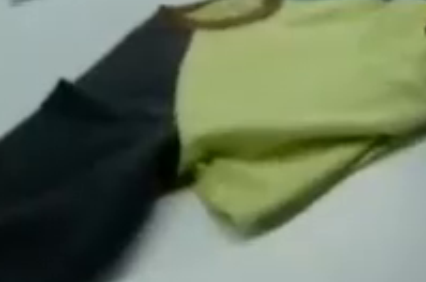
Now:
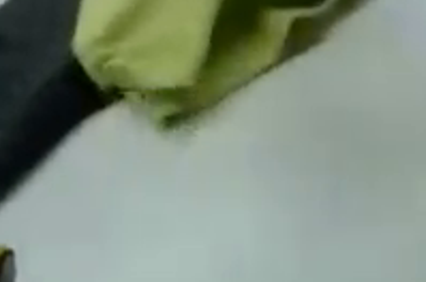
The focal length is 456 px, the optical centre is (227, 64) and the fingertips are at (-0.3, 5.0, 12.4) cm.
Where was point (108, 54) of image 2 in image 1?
[210, 133]
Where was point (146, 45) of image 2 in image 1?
[250, 126]
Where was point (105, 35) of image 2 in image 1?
[207, 112]
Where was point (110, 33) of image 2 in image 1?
[212, 110]
